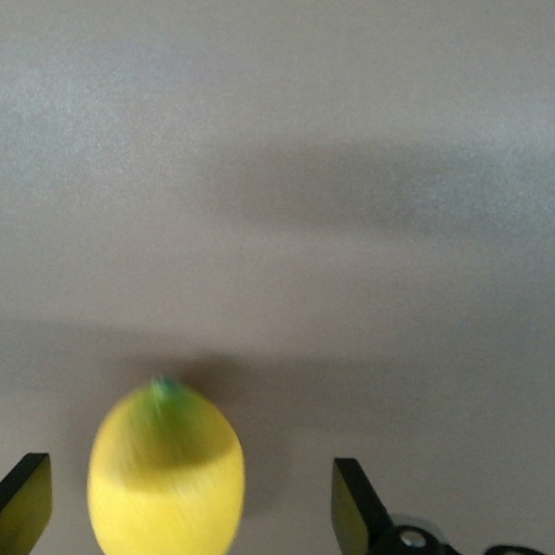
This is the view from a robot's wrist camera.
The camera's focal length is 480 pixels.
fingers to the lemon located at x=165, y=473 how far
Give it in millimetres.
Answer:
11 mm from the fingertips.
